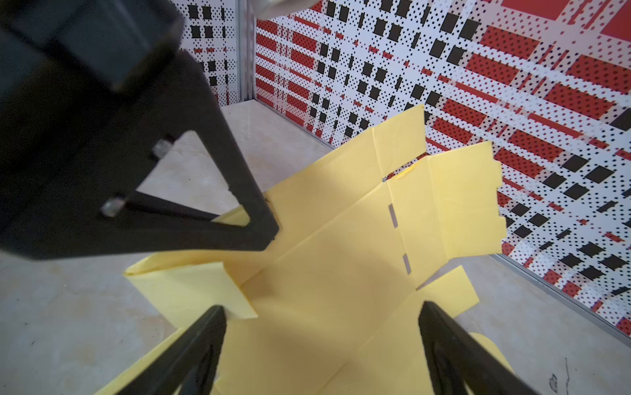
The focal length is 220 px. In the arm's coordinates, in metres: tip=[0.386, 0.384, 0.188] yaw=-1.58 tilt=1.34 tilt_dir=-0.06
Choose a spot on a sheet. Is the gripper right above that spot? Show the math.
Sheet: pixel (341, 267)
Going straight down, the gripper lands at: (293, 368)
Offset right in the image ≈ 0.023 m
Offset up in the image ≈ 0.043 m
Image right, in the arm's axes = (cos(yaw), sin(yaw)) = (cos(-1.58), sin(-1.58)) = (-0.009, -1.000)
Image up, in the arm's axes = (-sin(yaw), cos(yaw)) = (1.000, -0.009)
Move = offset right × image right + offset up × image up = 0.023 × (-0.009, -1.000) + 0.043 × (1.000, -0.009) = (0.043, -0.023) m
New position = tip + move = (0.386, 0.384) + (0.043, -0.023) = (0.429, 0.361) m
Distance to move = √(0.043² + (-0.023)²) = 0.049 m
Lined up (within 0.02 m)? 0.049 ≥ 0.02, so no
